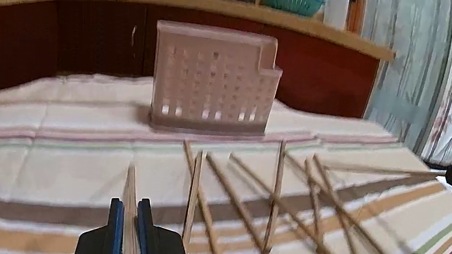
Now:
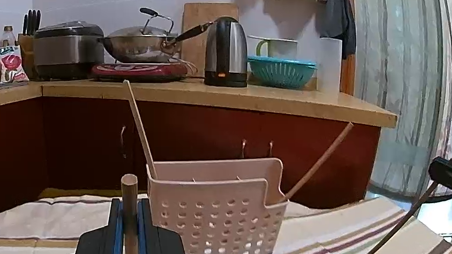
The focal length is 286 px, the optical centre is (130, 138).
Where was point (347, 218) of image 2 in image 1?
[339, 125]
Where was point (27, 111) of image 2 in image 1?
[43, 11]
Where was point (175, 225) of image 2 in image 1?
[178, 72]
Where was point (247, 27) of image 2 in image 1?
out of view
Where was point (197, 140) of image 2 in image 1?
hidden
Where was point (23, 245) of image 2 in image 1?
[36, 104]
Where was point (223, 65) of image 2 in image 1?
out of view
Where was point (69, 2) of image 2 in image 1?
out of view
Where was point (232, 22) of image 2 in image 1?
out of view
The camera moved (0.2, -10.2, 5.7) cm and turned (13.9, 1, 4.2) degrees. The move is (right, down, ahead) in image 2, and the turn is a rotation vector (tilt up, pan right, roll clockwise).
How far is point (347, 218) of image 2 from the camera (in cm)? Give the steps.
Same point in image 1: (339, 125)
Lens distortion: too large to triangulate
Estimated depth ≈ 43.5 cm
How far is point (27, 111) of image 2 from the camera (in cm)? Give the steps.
Same point in image 1: (43, 11)
Lens distortion: too large to triangulate
Estimated depth ≈ 93.0 cm
